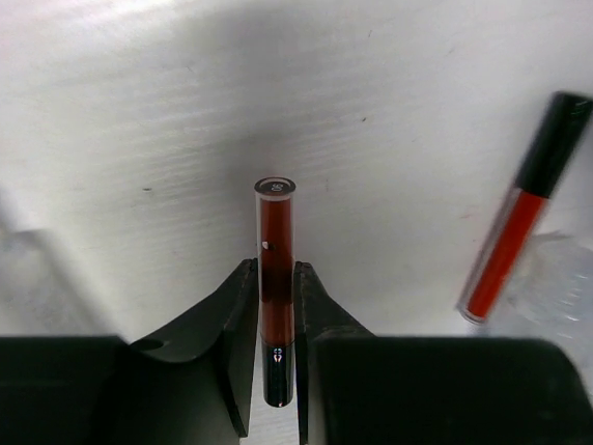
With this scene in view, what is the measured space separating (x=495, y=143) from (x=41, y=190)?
0.559ft

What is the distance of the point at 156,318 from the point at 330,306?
0.107m

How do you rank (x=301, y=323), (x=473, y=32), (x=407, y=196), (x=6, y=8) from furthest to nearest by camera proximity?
(x=407, y=196)
(x=473, y=32)
(x=6, y=8)
(x=301, y=323)

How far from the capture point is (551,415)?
1.18 inches

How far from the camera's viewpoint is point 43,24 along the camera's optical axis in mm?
121

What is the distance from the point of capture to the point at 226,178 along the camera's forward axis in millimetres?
151

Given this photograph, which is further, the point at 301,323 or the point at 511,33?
the point at 511,33

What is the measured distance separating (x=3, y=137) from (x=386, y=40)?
132 mm

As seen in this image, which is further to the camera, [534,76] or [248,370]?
[534,76]

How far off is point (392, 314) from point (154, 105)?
13.8 cm

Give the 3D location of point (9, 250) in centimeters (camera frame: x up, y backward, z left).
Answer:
(-1.1, -15.3, 11.0)

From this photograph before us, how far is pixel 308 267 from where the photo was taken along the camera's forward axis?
137mm

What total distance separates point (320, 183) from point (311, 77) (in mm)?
39

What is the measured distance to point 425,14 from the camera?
133mm

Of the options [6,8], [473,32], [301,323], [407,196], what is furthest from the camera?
[407,196]

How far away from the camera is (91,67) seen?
5.04 inches

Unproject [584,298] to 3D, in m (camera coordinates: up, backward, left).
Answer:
(-0.031, -0.165, -0.117)

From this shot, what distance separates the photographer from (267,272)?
0.138 metres

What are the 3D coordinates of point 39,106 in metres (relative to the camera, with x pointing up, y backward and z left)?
(0.038, -0.131, 0.084)

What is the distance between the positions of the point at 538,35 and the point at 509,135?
3.5cm

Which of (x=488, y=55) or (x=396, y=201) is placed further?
(x=396, y=201)

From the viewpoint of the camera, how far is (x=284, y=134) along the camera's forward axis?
5.76 inches

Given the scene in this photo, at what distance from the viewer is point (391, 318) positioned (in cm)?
19.5
